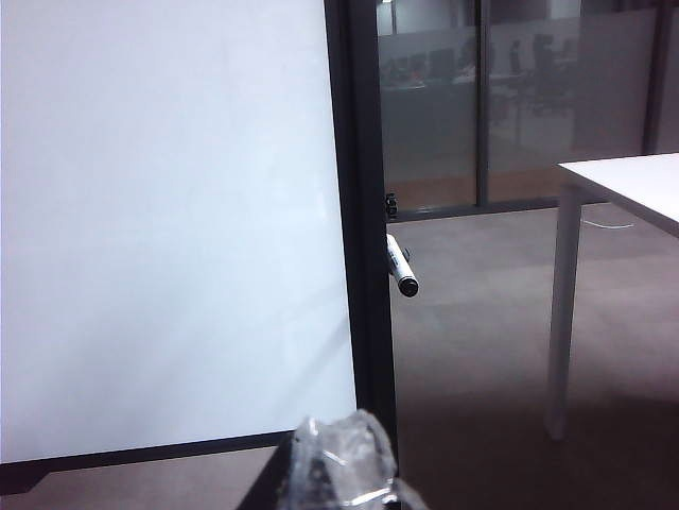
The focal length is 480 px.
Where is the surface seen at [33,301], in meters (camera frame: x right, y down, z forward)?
(-0.267, 0.041, 0.414)

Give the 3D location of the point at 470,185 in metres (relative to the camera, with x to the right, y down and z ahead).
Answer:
(0.776, -0.422, 2.999)

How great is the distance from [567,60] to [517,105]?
1.150 ft

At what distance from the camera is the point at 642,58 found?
275.2cm

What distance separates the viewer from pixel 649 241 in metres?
2.53

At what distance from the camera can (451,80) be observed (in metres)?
2.76

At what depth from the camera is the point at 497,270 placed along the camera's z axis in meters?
2.37

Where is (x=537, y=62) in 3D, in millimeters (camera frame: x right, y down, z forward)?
(1082, -1078, 2738)

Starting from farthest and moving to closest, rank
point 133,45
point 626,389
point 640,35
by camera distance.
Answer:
point 640,35
point 626,389
point 133,45

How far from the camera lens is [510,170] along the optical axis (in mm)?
2973

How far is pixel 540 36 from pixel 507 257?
49.67 inches

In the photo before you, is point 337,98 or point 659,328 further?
point 659,328

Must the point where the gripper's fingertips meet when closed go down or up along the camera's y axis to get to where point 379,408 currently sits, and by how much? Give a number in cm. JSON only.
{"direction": "down", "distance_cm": 11.6}

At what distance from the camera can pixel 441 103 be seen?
9.209 feet

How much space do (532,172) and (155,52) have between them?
294.5 cm

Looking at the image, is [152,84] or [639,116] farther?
[639,116]

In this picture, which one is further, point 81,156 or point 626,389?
point 626,389

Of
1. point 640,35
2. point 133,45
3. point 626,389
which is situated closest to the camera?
point 133,45

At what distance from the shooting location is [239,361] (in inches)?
18.08

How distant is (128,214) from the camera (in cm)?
39.8

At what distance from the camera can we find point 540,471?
124.3 centimetres

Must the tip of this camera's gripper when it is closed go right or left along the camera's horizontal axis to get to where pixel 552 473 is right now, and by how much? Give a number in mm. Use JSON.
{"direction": "right", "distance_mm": 535}

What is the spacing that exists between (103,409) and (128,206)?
0.666 ft

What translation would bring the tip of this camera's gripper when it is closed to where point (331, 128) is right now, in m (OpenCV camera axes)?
(-0.003, -0.139, 0.298)

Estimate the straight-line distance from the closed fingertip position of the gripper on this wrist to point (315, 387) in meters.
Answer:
0.40

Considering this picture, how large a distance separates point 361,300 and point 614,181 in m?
0.77

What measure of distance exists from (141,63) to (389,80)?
8.383 feet
